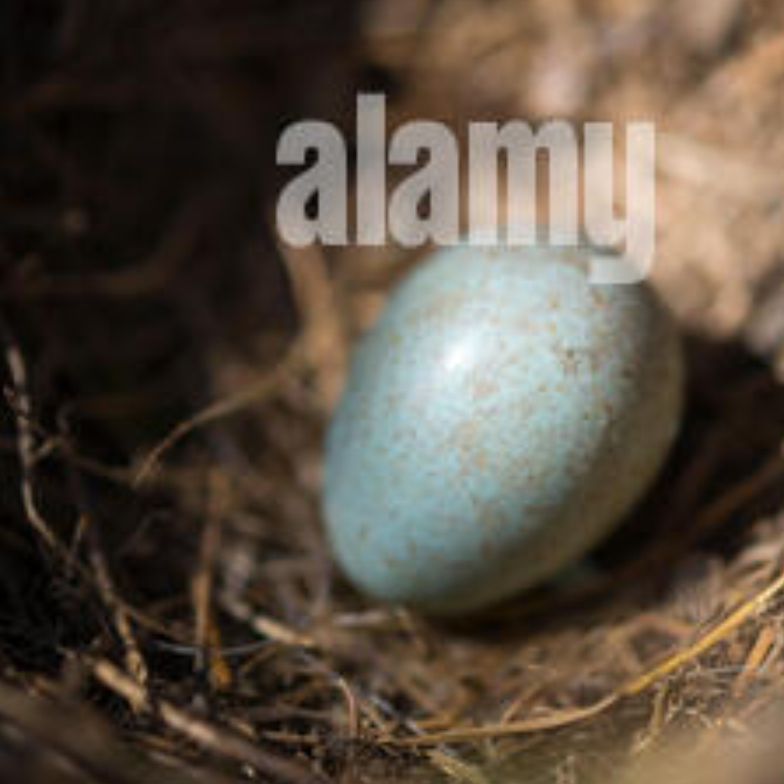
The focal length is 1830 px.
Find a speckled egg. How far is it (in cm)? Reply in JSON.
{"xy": [495, 425], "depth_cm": 12.2}
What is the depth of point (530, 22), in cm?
16.0
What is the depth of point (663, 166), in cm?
15.2
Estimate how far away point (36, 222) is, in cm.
14.6
